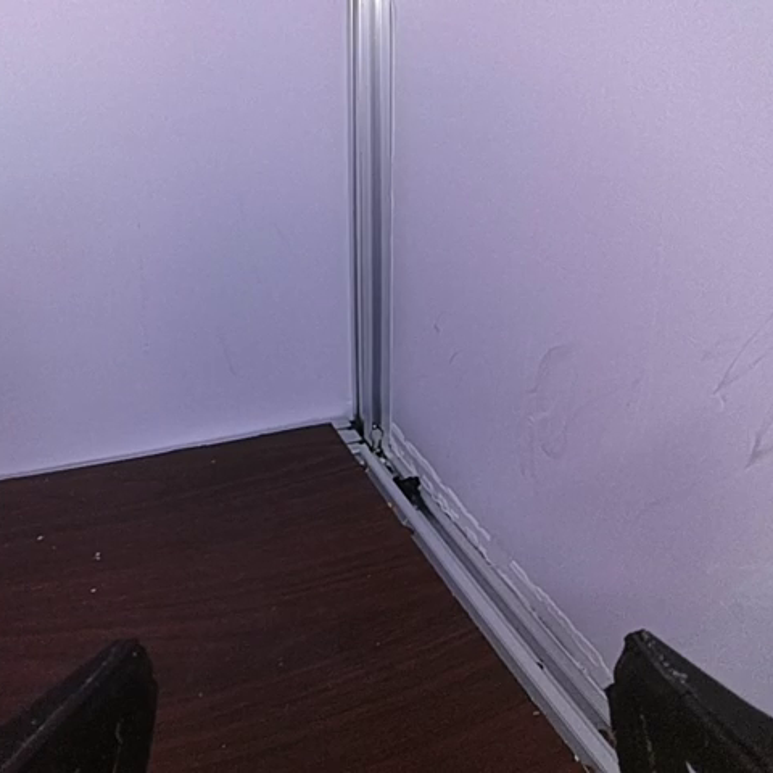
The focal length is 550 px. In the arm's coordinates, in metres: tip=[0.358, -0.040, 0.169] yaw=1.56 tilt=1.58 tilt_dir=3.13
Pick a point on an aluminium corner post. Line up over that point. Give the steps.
Aluminium corner post: pixel (369, 208)
Where the gripper would land: below the image
Offset right in the image ≈ -0.003 m
Offset up in the image ≈ 0.443 m
Image right, in the arm's axes = (cos(yaw), sin(yaw)) = (cos(1.56), sin(1.56)) = (0.011, 1.000)
Image up, in the arm's axes = (-sin(yaw), cos(yaw)) = (-1.000, 0.011)
Move = offset right × image right + offset up × image up = -0.003 × (0.011, 1.000) + 0.443 × (-1.000, 0.011) = (-0.443, 0.002) m
New position = tip + move = (0.358, -0.040) + (-0.443, 0.002) = (-0.085, -0.038) m
Distance to move = √((-0.443)² + 0.002²) = 0.443 m
Lined up already (within 0.02 m)? 0.443 ≥ 0.02, so no
